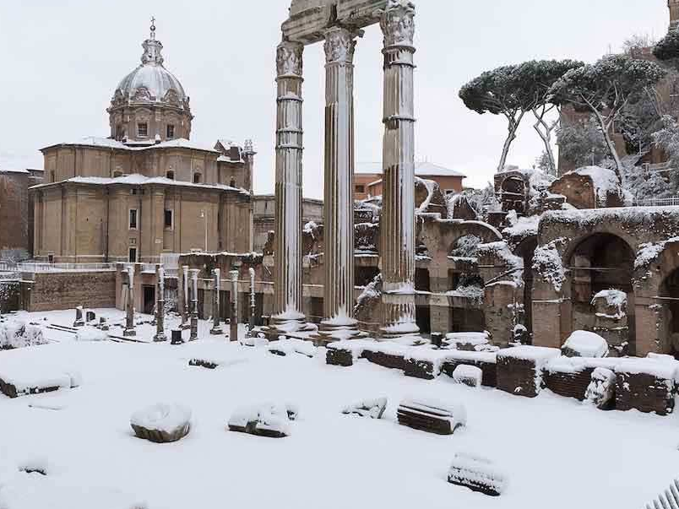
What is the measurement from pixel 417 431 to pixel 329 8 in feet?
32.9

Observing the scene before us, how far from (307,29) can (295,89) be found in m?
1.36

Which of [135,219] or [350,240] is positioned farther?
[135,219]

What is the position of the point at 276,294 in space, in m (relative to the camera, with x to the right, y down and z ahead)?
(-1.48, 0.93, 14.09)

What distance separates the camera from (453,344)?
16.1 m

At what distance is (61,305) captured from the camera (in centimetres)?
3304

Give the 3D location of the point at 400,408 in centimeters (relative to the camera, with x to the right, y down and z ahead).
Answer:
(57, 143, 560)

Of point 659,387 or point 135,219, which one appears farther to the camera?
point 135,219

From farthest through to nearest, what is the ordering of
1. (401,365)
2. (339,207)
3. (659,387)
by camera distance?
1. (339,207)
2. (401,365)
3. (659,387)

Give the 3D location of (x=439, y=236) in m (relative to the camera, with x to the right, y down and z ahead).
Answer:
(3.78, -0.68, 22.63)

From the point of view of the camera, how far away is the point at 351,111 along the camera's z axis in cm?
1313

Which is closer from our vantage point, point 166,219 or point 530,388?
point 530,388

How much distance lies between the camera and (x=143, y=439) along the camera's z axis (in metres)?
5.06

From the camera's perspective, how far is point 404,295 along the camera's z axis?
12.1 meters

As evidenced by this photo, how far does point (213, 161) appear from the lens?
131ft

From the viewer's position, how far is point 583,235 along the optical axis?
1815 cm

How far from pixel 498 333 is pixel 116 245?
26.2 metres

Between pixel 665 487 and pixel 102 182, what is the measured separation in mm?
37572

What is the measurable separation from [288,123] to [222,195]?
91.1 ft

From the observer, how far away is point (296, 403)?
6285 millimetres

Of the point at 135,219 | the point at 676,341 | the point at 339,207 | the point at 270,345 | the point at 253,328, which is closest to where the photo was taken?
the point at 270,345

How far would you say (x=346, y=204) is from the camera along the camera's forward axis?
12981 mm

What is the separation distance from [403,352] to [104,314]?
28.4 meters
